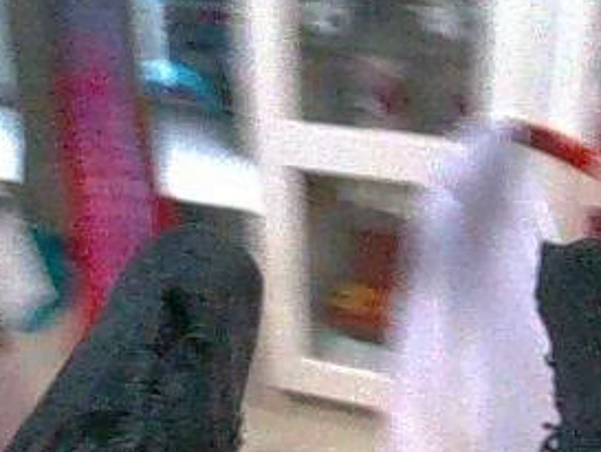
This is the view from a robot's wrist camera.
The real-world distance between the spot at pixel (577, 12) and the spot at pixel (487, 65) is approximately 12 centimeters.
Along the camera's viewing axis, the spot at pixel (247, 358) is 9 centimeters out.
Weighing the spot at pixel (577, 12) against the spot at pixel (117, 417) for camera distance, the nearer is the spot at pixel (117, 417).
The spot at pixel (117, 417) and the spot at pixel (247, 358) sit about 2 centimeters from each other.
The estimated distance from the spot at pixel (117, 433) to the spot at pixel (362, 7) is 99 centimeters.
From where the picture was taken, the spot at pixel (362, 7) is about 101 centimeters away.
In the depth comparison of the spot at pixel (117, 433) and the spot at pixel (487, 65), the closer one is the spot at pixel (117, 433).
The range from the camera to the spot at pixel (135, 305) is 8 centimeters.
